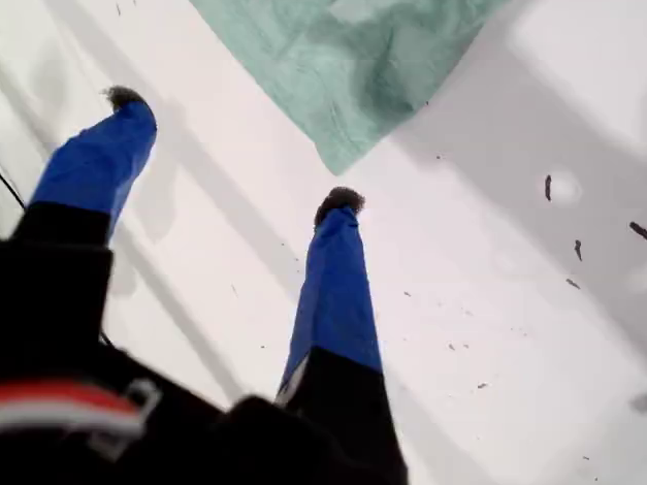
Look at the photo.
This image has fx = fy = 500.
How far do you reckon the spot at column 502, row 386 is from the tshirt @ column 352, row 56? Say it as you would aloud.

Eighteen centimetres.

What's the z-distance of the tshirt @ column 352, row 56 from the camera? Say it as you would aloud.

Twenty-three centimetres.

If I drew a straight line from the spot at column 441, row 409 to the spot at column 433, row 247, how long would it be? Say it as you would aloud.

Ten centimetres.

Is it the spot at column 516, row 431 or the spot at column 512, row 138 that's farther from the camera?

The spot at column 516, row 431.

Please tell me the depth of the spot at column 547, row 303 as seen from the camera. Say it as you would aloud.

Twenty-three centimetres.

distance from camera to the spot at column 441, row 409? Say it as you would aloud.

Twenty-nine centimetres.

